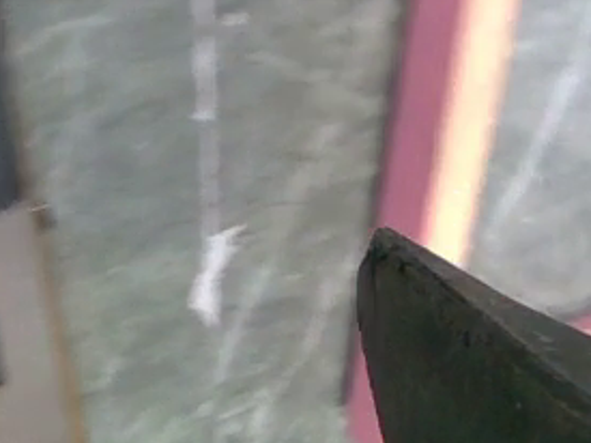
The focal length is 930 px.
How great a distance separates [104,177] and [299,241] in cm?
6.7

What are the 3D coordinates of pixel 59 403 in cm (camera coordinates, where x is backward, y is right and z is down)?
(-25.4, -6.6, 5.0)

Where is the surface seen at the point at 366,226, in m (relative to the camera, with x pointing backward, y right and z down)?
(-0.283, 0.019, 0.001)

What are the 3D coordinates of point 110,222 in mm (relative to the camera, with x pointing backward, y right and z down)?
(-236, -48, 0)

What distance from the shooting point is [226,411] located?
290 mm

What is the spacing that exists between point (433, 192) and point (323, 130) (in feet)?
0.108

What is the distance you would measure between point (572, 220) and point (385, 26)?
11.4 cm

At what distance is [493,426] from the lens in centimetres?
10.3

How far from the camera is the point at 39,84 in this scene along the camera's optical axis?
208mm

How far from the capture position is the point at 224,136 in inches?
9.51

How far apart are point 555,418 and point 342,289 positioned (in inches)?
7.94

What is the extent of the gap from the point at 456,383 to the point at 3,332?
15.4 cm

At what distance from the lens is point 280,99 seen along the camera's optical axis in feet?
0.805

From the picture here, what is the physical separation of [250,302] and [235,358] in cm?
1.9

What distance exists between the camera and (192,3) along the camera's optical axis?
218 millimetres

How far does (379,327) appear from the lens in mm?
143

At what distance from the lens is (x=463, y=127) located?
24.8 centimetres

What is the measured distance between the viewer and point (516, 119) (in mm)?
294
